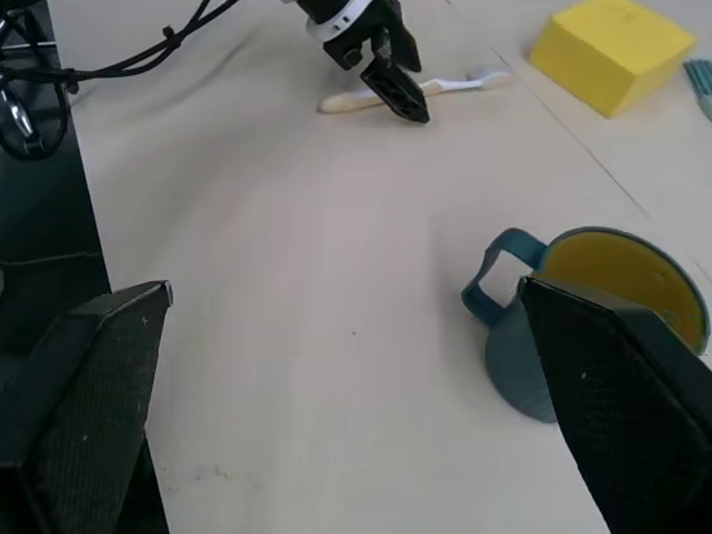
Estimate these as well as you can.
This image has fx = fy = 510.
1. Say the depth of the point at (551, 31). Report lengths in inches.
About 18.4 inches from the camera.
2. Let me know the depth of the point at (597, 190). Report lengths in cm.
Approximately 41.9 centimeters.
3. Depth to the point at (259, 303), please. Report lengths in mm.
It's 326 millimeters away.
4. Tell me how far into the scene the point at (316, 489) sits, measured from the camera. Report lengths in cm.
27.2 centimeters from the camera.
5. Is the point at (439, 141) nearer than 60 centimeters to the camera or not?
Yes
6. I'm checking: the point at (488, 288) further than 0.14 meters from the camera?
Yes
